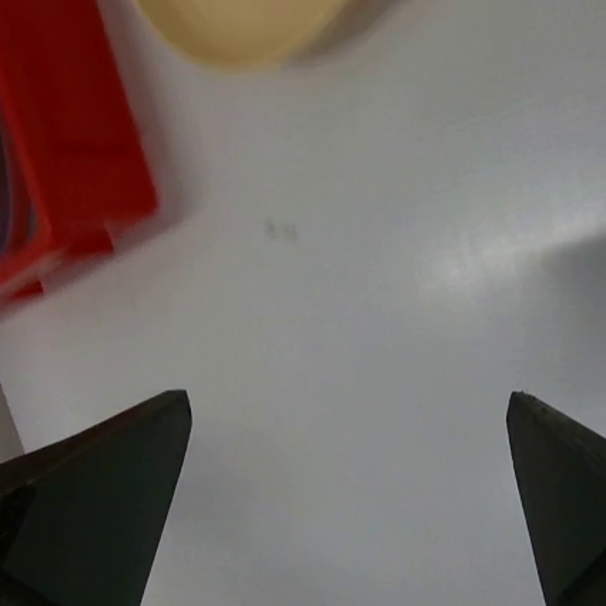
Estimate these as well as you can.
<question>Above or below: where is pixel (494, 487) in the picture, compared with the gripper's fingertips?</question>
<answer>Pixel (494, 487) appears below the gripper's fingertips in the picture.</answer>
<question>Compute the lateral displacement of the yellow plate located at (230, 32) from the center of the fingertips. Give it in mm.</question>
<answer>Roughly 64 mm left.</answer>
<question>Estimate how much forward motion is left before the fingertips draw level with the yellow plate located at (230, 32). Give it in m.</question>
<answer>Roughly 0.209 m.</answer>
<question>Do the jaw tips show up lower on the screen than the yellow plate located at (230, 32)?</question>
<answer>Yes.</answer>
